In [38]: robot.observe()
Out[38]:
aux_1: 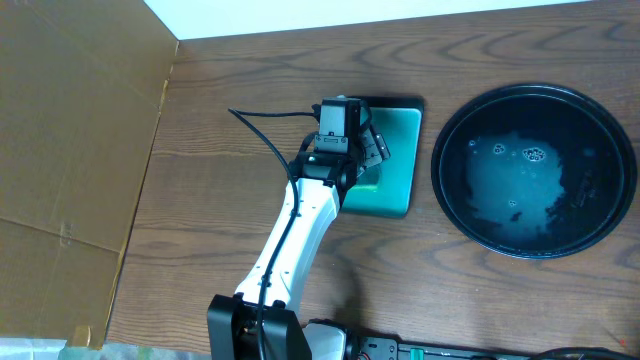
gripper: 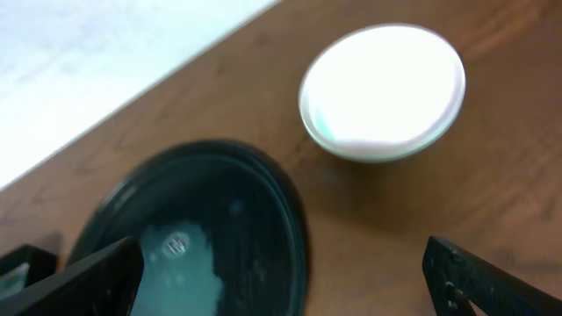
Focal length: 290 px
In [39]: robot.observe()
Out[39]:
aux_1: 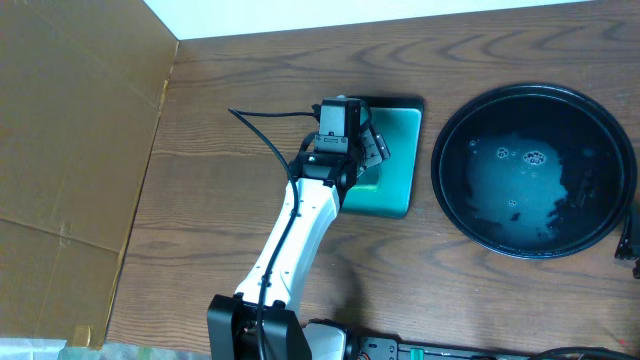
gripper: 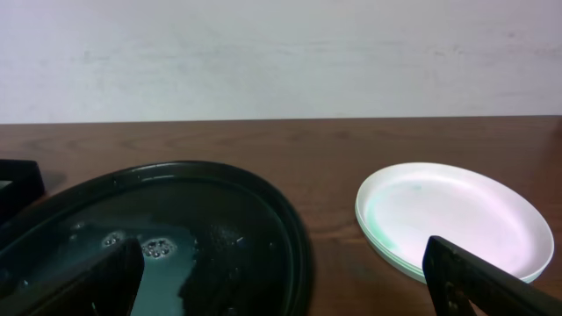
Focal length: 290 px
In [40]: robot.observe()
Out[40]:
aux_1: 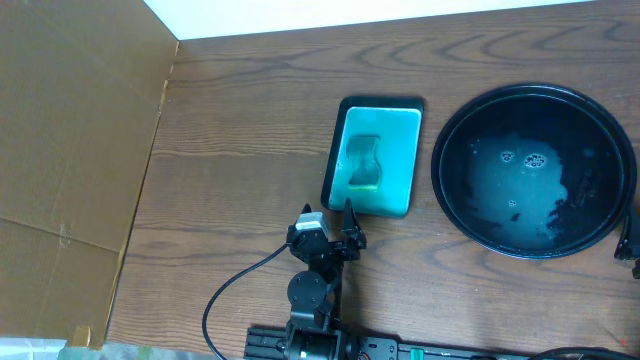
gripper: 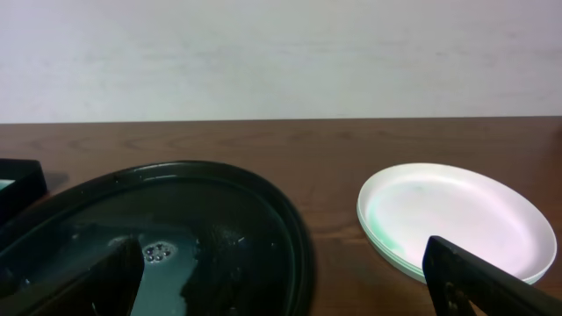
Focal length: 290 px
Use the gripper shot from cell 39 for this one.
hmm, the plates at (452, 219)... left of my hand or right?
right
